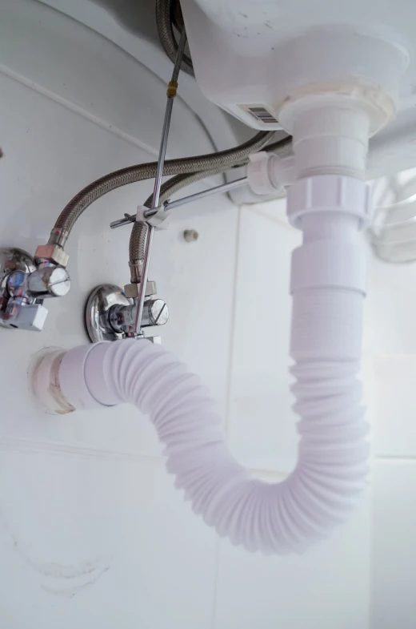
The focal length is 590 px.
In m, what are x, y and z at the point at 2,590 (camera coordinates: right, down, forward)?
(-0.21, 0.28, 0.59)

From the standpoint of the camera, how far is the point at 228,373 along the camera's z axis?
0.87 metres

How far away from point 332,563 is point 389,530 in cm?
14

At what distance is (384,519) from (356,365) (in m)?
0.73

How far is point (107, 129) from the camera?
730 mm

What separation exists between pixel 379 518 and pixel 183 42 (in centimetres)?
89

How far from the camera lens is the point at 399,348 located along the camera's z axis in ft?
3.81

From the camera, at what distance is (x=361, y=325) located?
0.49 metres

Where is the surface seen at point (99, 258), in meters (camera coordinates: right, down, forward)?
(-0.13, -0.07, 0.71)

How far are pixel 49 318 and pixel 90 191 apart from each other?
15 cm

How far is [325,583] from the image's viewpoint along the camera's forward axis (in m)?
1.00

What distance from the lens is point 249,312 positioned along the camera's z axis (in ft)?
3.01

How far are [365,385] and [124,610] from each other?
2.03 feet

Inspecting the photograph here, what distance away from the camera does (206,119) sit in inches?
32.9

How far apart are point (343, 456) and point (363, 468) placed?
2 cm

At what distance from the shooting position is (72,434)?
67 centimetres

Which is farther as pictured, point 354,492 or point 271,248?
point 271,248

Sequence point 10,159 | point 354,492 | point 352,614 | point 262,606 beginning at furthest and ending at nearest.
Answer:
point 352,614
point 262,606
point 10,159
point 354,492

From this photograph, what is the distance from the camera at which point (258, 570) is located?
89cm

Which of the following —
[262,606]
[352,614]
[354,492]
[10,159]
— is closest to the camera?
[354,492]

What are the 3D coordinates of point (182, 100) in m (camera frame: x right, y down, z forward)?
(-0.03, -0.30, 0.81)

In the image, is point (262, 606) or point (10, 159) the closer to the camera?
point (10, 159)

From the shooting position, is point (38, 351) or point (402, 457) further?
point (402, 457)
